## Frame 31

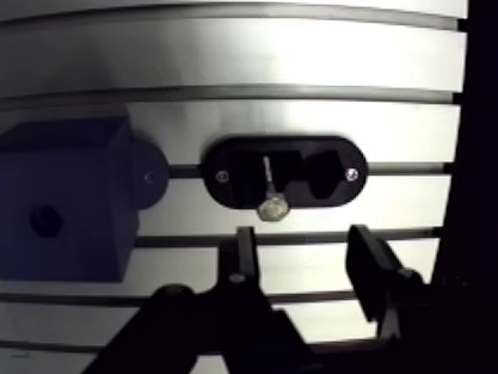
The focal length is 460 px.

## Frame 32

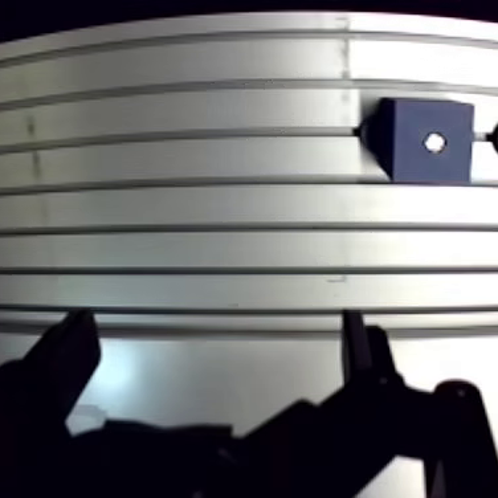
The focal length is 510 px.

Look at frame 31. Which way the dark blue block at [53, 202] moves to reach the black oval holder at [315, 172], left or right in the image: right.
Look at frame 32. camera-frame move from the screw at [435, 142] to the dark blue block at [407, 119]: 1 in left, 1 in up and 0 in back
